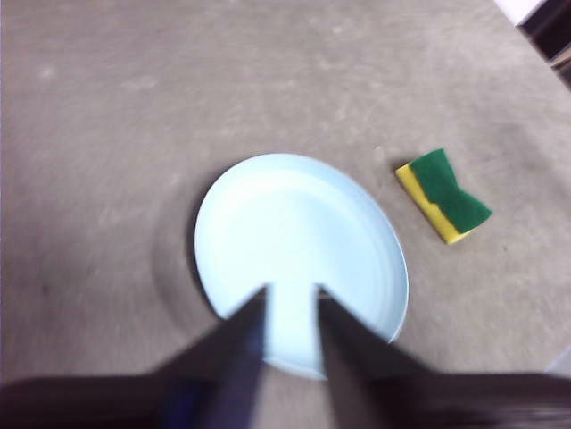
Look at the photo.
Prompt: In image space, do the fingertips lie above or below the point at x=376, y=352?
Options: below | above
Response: above

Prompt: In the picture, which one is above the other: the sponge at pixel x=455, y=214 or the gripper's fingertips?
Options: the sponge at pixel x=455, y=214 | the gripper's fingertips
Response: the sponge at pixel x=455, y=214

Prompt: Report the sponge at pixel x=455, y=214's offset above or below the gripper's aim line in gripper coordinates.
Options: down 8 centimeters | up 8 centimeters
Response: down 8 centimeters

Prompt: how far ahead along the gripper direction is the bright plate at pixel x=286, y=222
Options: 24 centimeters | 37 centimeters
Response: 24 centimeters

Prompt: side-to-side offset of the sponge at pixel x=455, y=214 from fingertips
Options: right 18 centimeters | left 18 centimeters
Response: right 18 centimeters

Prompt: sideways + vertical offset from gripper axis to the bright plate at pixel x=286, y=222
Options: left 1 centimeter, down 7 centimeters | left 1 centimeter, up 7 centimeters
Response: left 1 centimeter, down 7 centimeters

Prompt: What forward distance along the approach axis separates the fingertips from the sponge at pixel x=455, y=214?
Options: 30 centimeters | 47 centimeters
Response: 30 centimeters

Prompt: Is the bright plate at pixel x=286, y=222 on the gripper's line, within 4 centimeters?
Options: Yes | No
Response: No

